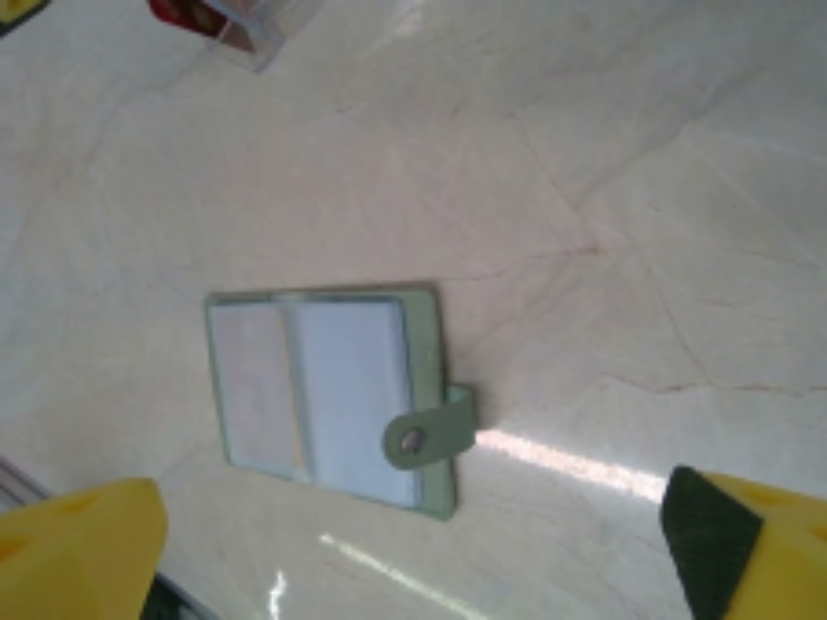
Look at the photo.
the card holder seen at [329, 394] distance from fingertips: 16.4 cm
